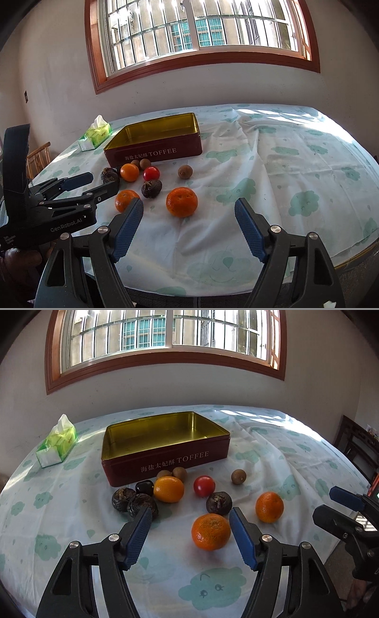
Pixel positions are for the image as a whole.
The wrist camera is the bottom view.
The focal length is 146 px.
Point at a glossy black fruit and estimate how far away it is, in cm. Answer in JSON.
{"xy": [144, 487], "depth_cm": 19.0}
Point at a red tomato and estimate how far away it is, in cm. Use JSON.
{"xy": [204, 485], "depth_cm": 19.2}
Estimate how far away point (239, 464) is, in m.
0.272
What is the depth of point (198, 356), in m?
0.581
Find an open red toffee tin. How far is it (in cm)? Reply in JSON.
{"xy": [123, 473], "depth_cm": 20.8}
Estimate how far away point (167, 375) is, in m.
0.623
